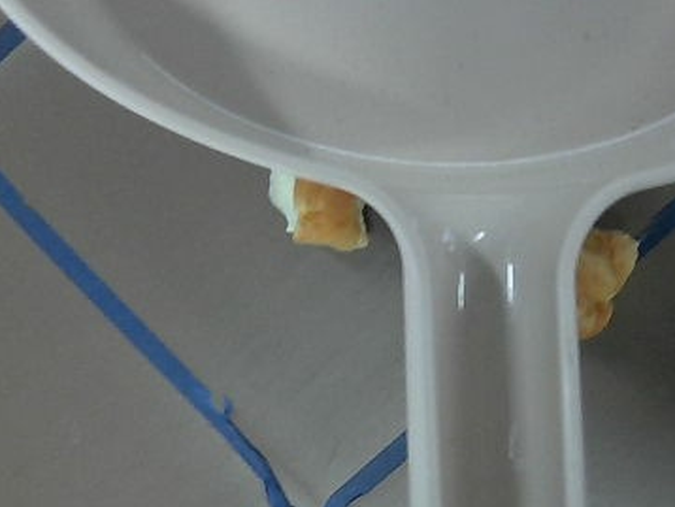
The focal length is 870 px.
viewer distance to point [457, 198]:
158 mm
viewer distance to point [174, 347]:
384 mm
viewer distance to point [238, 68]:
210 mm
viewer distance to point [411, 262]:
155 mm
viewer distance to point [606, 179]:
160 mm
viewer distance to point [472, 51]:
213 mm
